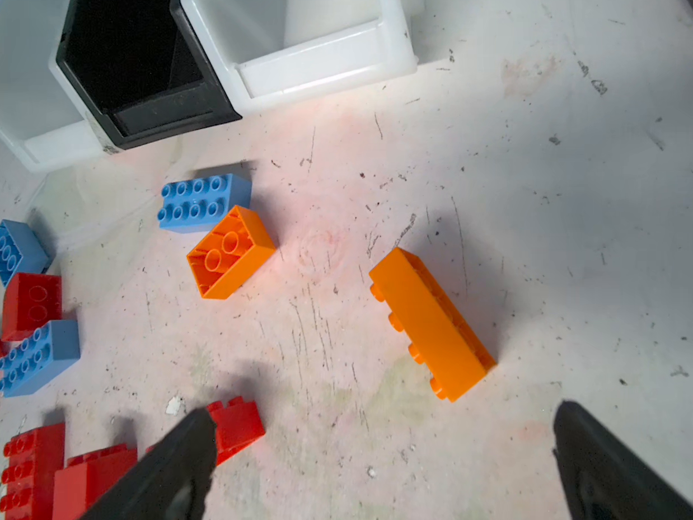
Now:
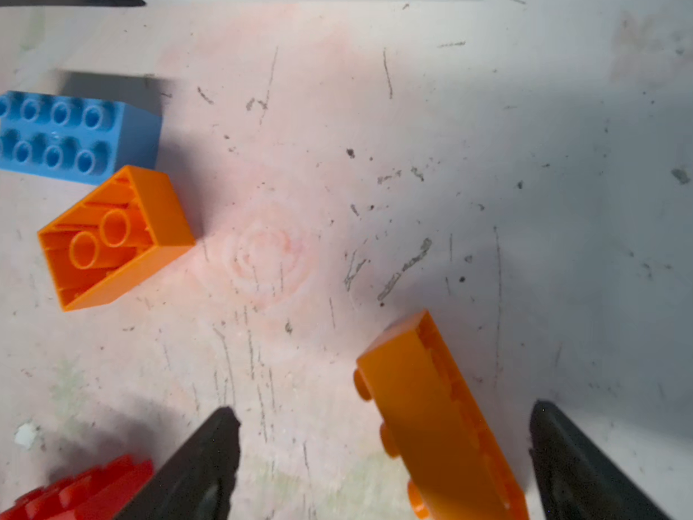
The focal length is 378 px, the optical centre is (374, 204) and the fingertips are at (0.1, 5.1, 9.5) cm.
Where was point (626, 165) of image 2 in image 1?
[522, 142]
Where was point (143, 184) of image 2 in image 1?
[244, 214]
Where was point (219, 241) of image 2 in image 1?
[289, 247]
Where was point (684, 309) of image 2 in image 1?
[573, 218]
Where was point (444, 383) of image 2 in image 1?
[427, 288]
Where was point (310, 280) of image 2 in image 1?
[346, 257]
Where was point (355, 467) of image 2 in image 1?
[386, 373]
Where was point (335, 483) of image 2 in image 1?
[375, 388]
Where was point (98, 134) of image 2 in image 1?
[218, 193]
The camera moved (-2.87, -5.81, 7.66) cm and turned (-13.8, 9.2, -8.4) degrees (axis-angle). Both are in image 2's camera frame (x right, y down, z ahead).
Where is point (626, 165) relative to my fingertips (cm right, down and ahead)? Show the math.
In image 1: (522, 142)
Lens distortion: small
With the camera's turn undone = (522, 142) rotated by (13.8, -9.2, 8.4) degrees = (477, 68)
Disparity in x = 477 - 626 = -149 px
Pixels from centre = 477 - 374 = 103 px
Depth = (focal length · move right - pixels from centre · move ahead) / disparity = (378 · (-2.87) - 103 · 7.66) / (-149) = (-1084.86 - 788.98) / (-149) = -1873.84 / (-149) = 12.6 cm
Right of the camera = (x - centre x) · depth / focal length = (626 - 374) · 12.6 / 378 = 8.4 cm
Down from the camera = (y - centre y) · depth / focal length = (165 - 204) · 12.6 / 378 = -1.3 cm
From the fingertips = (right, down, depth) - fingertips = (8.4, -1.3, 12.6) - (0.1, 5.1, 9.5) = (8.3, -6.4, 3.1) cm
Between the fingers? no
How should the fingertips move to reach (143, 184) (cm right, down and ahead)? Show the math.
In image 1: (244, 214)
Lens distortion: small
With the camera's turn undone = (244, 214) rotated by (13.8, -9.2, 8.4) degrees = (173, 93)
Disparity in y = 93 - 184 = -91 px
Pixels from centre = 93 - 204 = -111 px
Depth = (focal length · move down - pixels from centre · move ahead) / disparity = (378 · (-5.81) - (-111) · 7.66) / (-91) = (-2196.18 - (-850.26)) / (-91) = -1345.92 / (-91) = 14.8 cm
Right of the camera = (x - centre x) · depth / focal length = (143 - 374) · 14.8 / 378 = -9.0 cm
Down from the camera = (y - centre y) · depth / focal length = (184 - 204) · 14.8 / 378 = -0.8 cm
From the fingertips = (right, down, depth) - fingertips = (-9.0, -0.8, 14.8) - (0.1, 5.1, 9.5) = (-9.1, -5.9, 5.3) cm
Between the fingers? no
